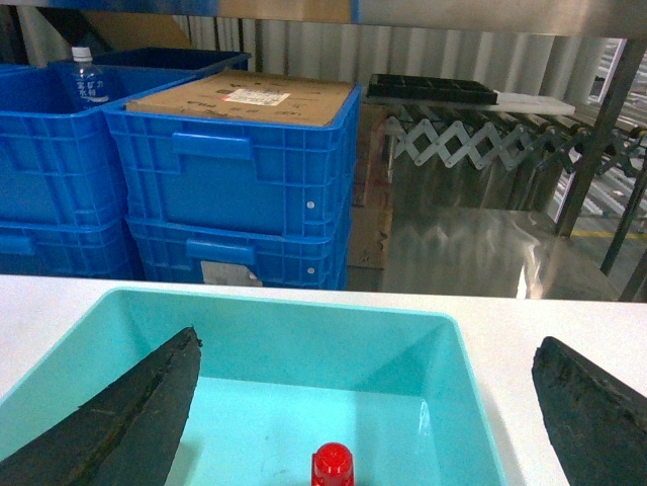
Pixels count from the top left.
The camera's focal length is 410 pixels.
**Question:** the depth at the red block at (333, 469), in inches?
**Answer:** approx. 10.0 in

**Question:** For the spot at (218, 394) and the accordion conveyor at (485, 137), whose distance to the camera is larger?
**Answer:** the accordion conveyor at (485, 137)

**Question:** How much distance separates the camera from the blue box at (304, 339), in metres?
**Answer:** approx. 0.369 m

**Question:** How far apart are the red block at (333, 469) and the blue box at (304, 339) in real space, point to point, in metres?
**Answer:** approx. 0.131 m

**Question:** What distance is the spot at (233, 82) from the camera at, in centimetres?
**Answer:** approx. 76.5 cm

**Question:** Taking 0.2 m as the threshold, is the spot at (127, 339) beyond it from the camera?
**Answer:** yes

